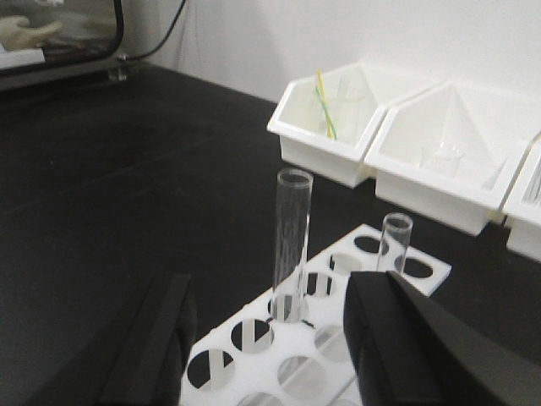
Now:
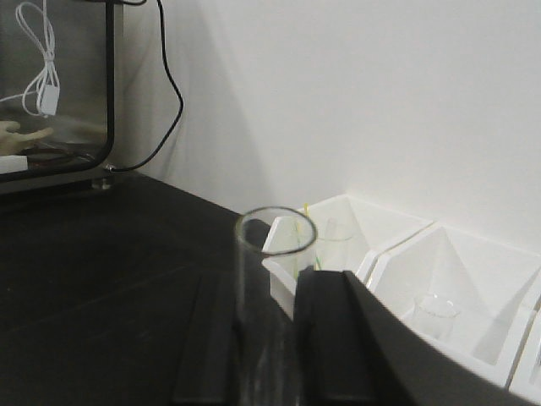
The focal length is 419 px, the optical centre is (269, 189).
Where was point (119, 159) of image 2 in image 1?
[131, 48]
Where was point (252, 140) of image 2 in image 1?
[261, 16]
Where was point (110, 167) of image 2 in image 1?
[123, 57]
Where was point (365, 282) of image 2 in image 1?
[374, 132]
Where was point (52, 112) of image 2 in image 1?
[61, 2]
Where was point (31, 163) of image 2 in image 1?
[47, 57]
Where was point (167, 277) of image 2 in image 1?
[191, 150]
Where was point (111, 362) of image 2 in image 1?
[151, 213]
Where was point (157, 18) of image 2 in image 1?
out of view
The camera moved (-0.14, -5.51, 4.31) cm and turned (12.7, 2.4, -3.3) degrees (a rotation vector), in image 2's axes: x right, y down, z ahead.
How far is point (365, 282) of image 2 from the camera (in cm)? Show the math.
In image 1: (374, 132)
Lens distortion: small
Without the rotation = (374, 132) rotated by (-12.7, -2.4, 3.3) degrees = (355, 231)
Parallax in y = 231 − 282 = -51 px
Pixels from centre = 231 − 189 = 42 px
Depth = (focal length × move down − pixels from centre × move ahead) / parallax = (419 × (-5.51) − 42 × 4.31) / (-51) = (-2308.69 − 181.02) / (-51) = -2489.71 / (-51) = 48.8 cm
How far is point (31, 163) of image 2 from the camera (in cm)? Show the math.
In image 1: (47, 57)
Lens distortion: small
Without the rotation = (47, 57) rotated by (-12.7, -2.4, 3.3) degrees = (40, 140)
Parallax in y = 140 − 163 = -23 px
Pixels from centre = 140 − 189 = -49 px
Depth = (focal length × move down − pixels from centre × move ahead) / parallax = (419 × (-5.51) − (-49) × 4.31) / (-23) = (-2308.69 − (-211.19)) / (-23) = -2097.5 / (-23) = 91.2 cm
